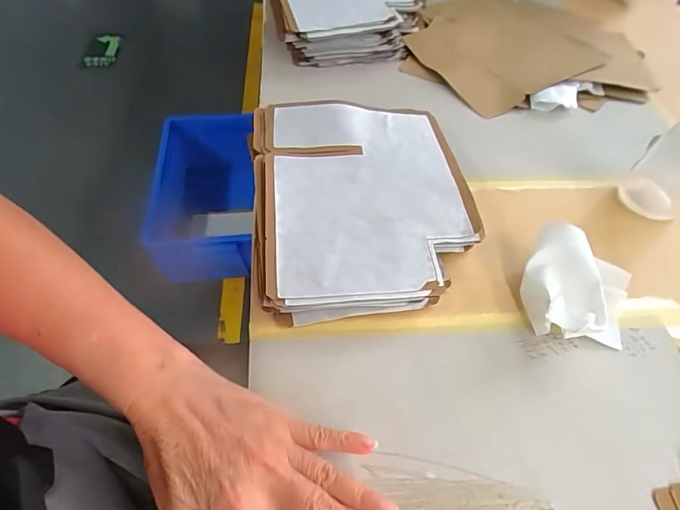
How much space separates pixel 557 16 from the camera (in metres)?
0.67

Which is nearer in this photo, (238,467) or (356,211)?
(238,467)

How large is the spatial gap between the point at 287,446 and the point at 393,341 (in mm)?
127

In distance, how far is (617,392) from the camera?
1.129 ft

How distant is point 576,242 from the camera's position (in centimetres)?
37.4

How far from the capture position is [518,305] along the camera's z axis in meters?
0.39

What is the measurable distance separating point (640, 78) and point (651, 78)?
0.02 m

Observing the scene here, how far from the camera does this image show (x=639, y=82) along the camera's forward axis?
597 mm

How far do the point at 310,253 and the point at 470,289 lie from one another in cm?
15.1

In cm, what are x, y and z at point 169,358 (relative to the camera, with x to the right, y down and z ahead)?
(-11.2, 6.8, 28.3)

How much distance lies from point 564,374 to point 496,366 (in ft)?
0.18

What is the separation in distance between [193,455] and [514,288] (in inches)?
11.89

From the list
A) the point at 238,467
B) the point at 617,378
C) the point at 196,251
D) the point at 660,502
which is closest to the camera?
the point at 238,467

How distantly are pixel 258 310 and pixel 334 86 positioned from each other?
36.0cm

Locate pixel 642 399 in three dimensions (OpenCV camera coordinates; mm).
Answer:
(241, 115, 341)

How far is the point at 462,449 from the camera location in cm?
31.1

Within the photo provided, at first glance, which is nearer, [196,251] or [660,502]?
[660,502]

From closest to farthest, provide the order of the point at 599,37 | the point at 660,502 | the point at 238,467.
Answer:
the point at 238,467, the point at 660,502, the point at 599,37

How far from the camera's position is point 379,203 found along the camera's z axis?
0.41 meters

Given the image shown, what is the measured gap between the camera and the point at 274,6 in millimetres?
602

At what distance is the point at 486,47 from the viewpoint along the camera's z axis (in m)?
0.63

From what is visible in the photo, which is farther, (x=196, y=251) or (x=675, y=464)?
(x=196, y=251)

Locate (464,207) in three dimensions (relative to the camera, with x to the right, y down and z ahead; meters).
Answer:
(0.118, -0.045, 0.405)
